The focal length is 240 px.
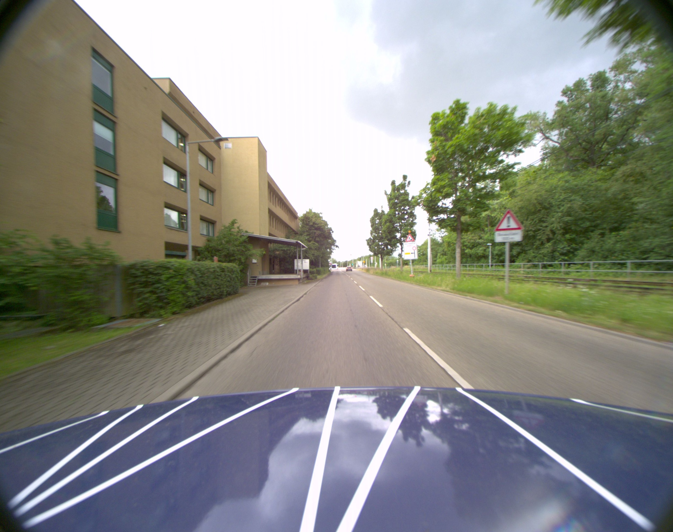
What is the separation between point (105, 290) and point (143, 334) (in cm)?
259

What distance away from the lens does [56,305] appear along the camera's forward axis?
20.8ft

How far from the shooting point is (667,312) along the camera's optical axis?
208 inches

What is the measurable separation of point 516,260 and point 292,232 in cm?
3613

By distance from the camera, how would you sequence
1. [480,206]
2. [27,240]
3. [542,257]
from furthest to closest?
[542,257]
[480,206]
[27,240]

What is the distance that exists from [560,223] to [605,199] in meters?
4.48

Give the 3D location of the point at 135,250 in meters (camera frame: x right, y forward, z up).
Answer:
(-10.71, 12.51, 0.99)

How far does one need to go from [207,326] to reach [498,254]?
36.2 metres

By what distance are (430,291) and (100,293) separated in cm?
1401

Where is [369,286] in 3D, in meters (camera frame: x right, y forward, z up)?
(2.51, 18.47, -1.38)

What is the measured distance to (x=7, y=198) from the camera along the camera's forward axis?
7.69 m

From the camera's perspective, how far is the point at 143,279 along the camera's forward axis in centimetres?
757

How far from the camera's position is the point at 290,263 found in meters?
29.6

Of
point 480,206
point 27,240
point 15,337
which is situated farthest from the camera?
point 480,206

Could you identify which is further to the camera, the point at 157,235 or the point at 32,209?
the point at 157,235

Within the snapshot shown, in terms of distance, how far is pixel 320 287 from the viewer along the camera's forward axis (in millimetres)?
19162

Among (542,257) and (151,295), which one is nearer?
(151,295)

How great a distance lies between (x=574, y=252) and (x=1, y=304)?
125 ft

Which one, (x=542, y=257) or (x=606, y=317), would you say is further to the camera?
(x=542, y=257)

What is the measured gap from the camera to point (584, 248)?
64.0 feet

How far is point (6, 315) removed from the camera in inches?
290

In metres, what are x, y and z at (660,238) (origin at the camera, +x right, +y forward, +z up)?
(20.54, 15.04, 1.91)

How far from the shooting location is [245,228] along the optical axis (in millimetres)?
21855
